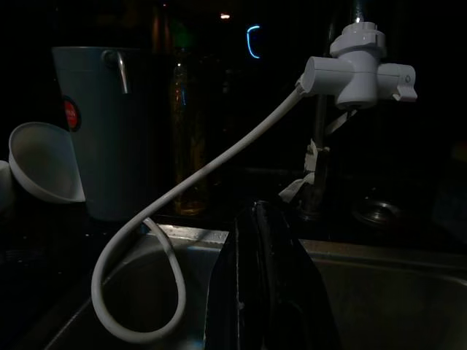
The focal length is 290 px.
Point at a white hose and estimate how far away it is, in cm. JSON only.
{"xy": [120, 332], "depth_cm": 28.5}
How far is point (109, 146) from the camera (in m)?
0.379
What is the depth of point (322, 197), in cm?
37.6
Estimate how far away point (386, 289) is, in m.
0.386
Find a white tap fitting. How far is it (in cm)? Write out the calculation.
Position in the image: (354, 76)
Edges: (348, 26), (360, 108)
Size in pixels = sqrt((360 - 348)^2 + (108 - 26)^2) = 83 px
Physical size ≈ 6.2 cm
Depth = focal length * physical size / size in pixels = 290 * 6.2 / 83 = 21.7 cm
